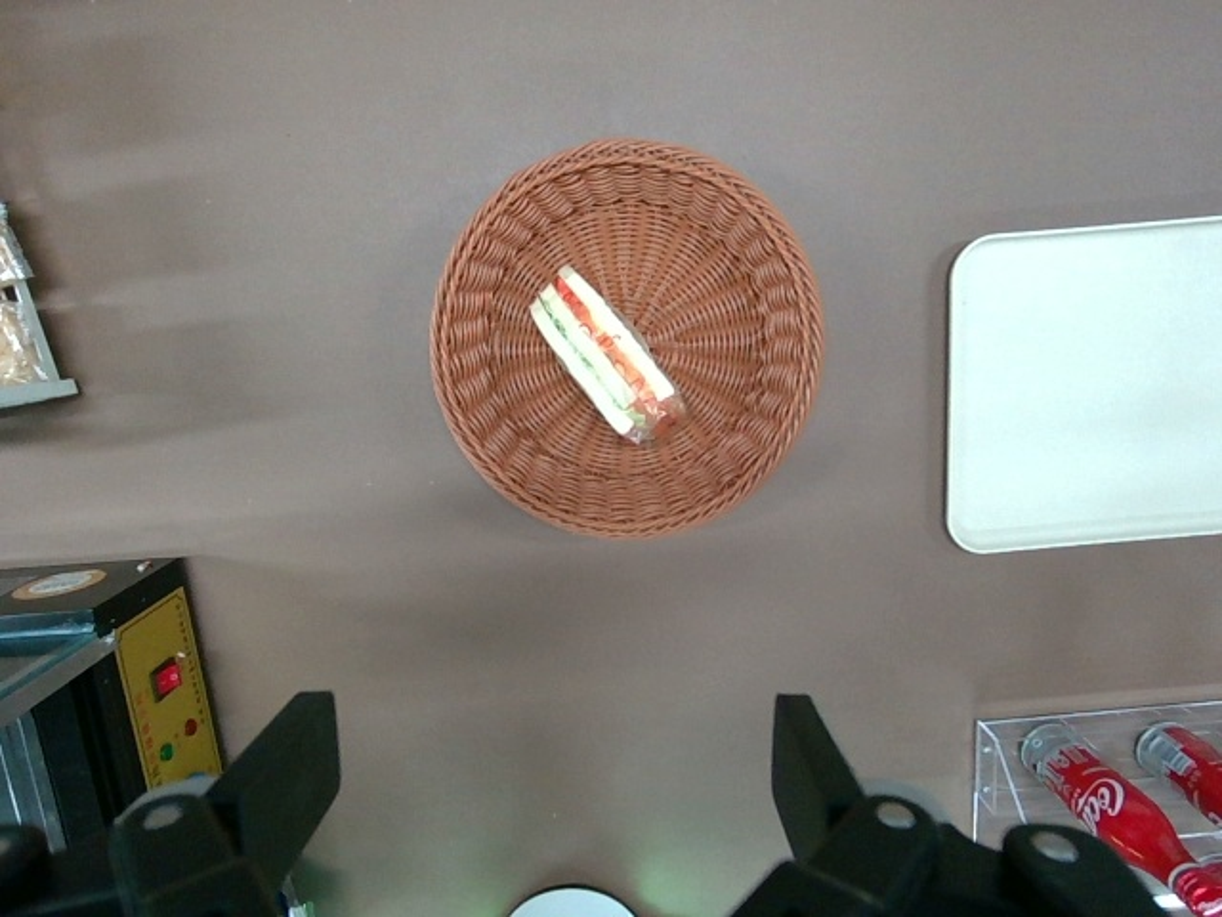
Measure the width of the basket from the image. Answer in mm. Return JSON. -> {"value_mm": 290}
